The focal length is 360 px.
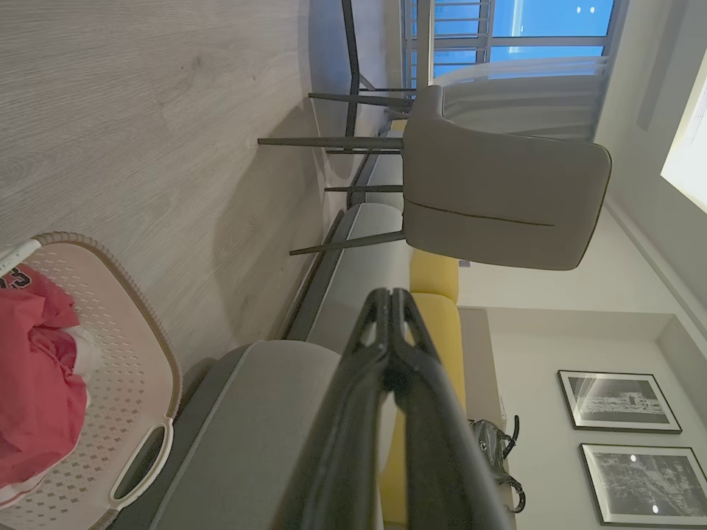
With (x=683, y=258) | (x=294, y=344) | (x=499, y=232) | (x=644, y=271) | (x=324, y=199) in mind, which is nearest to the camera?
(x=294, y=344)

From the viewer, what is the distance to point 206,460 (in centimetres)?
59.1

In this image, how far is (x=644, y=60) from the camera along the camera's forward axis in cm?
274.0

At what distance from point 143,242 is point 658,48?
406.0 cm

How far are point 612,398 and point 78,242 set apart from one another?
116.29 inches

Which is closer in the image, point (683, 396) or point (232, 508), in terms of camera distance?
point (232, 508)

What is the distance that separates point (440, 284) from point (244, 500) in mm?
1902

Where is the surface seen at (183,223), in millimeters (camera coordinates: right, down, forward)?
(-336, -84, 752)

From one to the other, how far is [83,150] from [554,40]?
3896 millimetres

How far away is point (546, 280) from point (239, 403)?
271.3cm

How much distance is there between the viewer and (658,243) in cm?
284.4

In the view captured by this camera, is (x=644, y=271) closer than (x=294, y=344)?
No

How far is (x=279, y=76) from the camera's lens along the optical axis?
44.18 inches

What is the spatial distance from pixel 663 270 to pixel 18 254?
3706mm

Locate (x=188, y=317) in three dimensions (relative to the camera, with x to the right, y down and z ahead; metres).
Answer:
(-0.335, 0.106, 0.779)

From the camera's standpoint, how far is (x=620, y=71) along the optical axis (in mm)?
2814

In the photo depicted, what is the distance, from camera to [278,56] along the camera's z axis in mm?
1106

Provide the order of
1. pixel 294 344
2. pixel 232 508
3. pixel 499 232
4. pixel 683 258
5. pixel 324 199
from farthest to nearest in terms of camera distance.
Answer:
pixel 683 258 > pixel 324 199 > pixel 499 232 > pixel 294 344 > pixel 232 508

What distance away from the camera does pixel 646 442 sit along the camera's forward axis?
2.04 meters

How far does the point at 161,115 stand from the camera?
677mm

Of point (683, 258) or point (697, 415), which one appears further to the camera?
point (683, 258)

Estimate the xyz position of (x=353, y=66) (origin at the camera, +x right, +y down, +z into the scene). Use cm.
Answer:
(0.0, -93.9, 166.3)

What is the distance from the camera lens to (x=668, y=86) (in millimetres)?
2611
